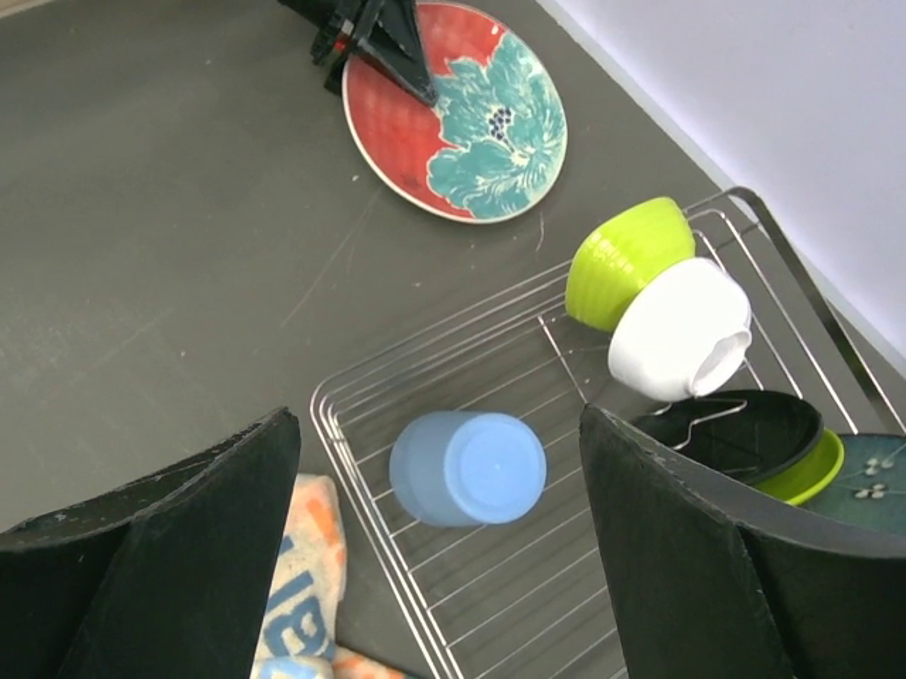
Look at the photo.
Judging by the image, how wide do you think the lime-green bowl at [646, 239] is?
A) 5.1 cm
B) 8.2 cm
A)
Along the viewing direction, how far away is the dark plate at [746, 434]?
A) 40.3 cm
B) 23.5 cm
A)
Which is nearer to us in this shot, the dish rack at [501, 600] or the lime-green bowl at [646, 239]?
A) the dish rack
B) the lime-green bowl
B)
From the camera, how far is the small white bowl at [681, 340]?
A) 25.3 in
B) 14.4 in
B)
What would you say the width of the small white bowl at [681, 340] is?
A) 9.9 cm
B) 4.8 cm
A)
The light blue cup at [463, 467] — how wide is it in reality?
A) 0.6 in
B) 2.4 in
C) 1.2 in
B)
